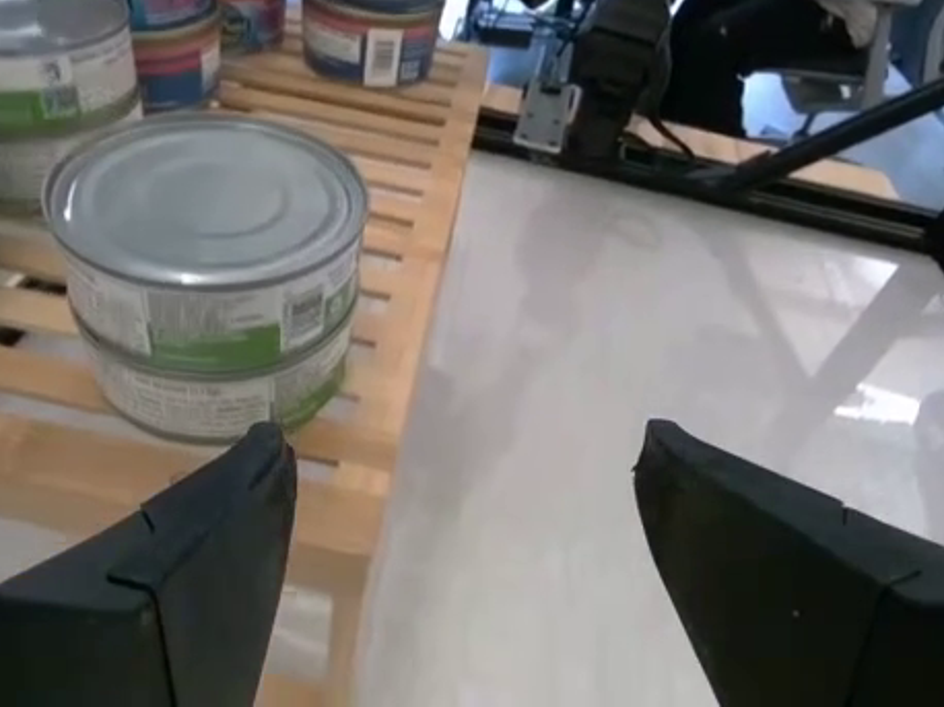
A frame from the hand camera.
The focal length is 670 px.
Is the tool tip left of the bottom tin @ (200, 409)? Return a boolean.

false

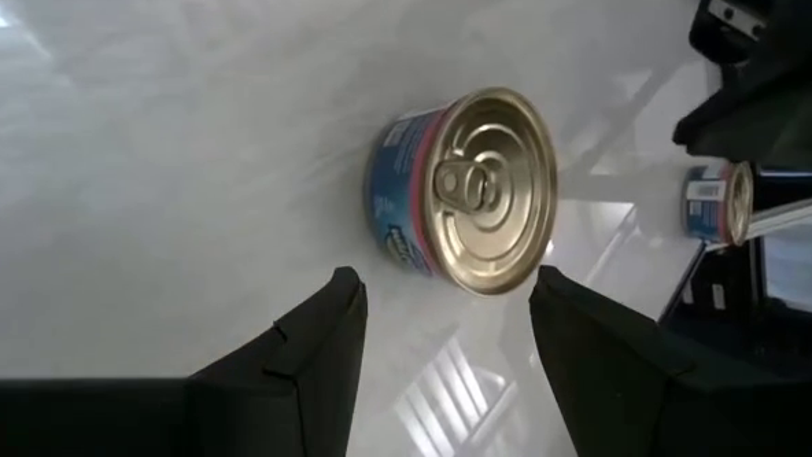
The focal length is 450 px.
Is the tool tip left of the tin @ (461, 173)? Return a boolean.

true

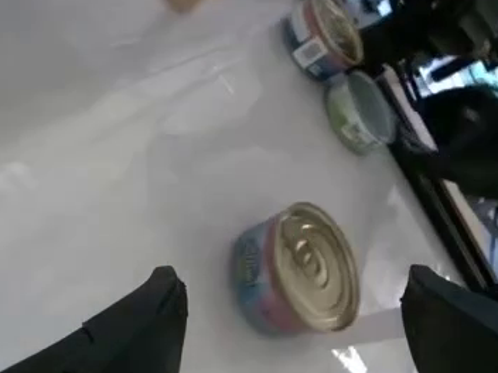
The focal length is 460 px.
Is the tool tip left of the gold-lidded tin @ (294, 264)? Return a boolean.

true

